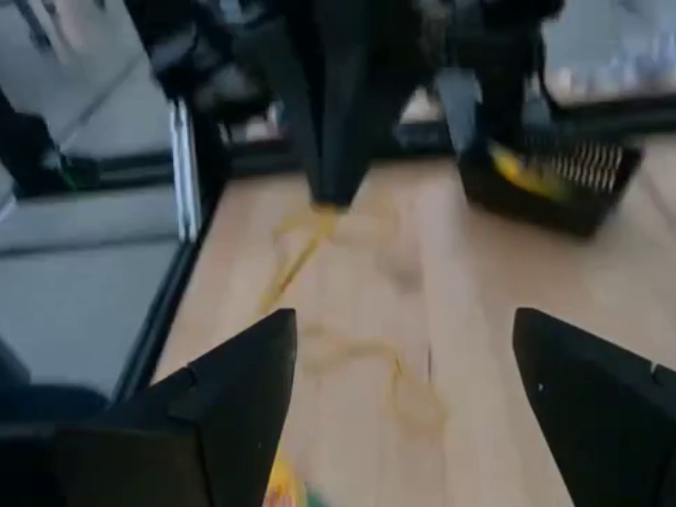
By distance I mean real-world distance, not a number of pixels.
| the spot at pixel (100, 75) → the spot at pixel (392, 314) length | 392 cm |
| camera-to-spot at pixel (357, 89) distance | 17 cm |
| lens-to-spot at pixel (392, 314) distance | 40 cm |
